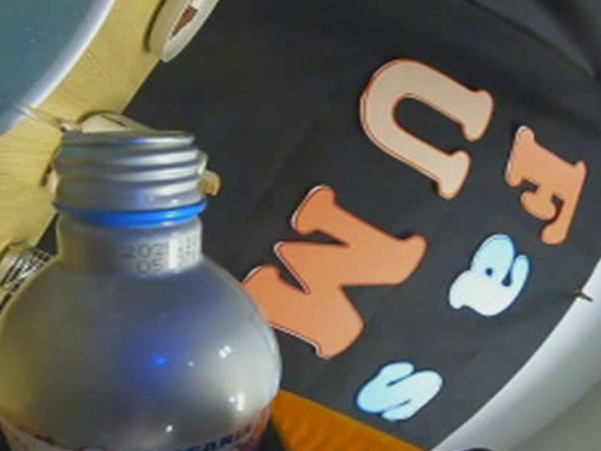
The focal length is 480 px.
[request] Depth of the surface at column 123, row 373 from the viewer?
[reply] 0.083 meters
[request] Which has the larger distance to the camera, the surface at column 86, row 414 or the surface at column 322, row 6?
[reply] the surface at column 322, row 6
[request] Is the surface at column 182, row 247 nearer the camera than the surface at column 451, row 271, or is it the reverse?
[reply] the surface at column 182, row 247
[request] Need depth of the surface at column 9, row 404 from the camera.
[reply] 0.083 meters
